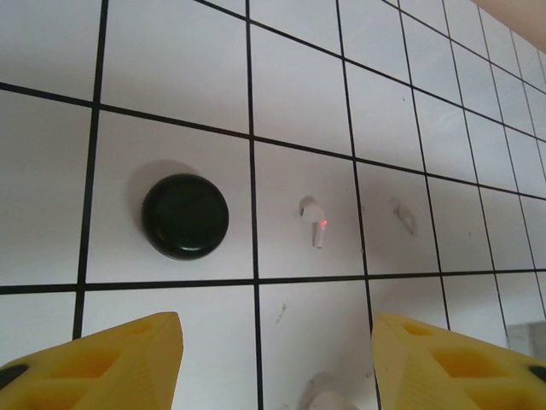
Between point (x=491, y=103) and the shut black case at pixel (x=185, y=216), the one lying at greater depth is point (x=491, y=103).
